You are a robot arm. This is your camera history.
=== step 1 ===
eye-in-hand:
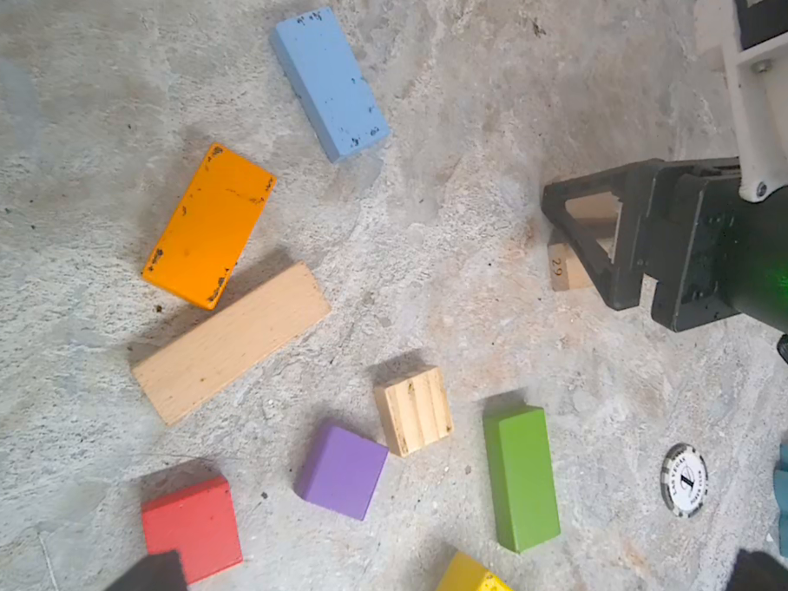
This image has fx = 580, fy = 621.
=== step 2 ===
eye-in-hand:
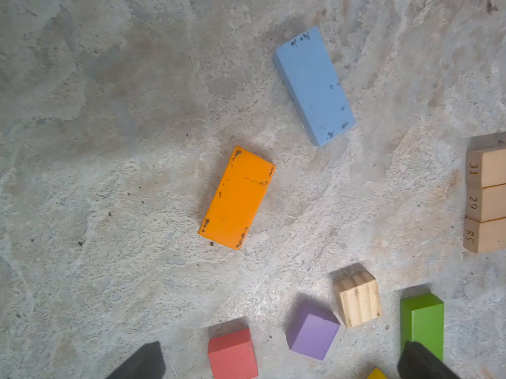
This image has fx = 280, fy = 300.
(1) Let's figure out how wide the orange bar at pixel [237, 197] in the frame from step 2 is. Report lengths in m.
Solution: 0.028
